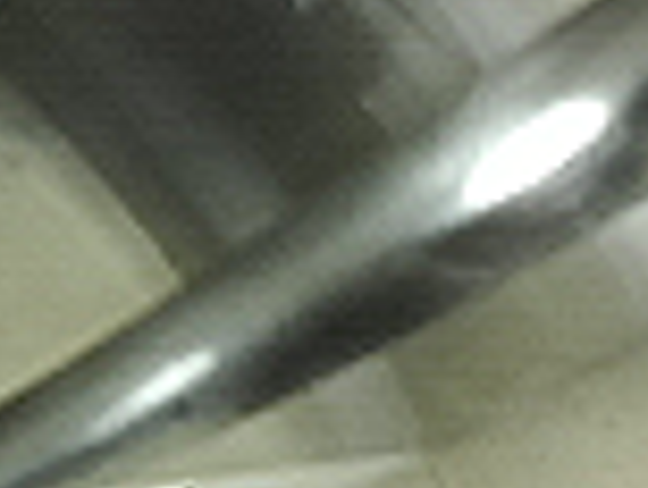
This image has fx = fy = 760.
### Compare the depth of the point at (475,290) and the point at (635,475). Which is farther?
The point at (635,475)

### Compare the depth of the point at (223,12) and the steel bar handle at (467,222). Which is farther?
The point at (223,12)

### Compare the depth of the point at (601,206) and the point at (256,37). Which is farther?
The point at (256,37)

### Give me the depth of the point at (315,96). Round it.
~0.20 m

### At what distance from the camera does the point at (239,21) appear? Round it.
~0.19 m

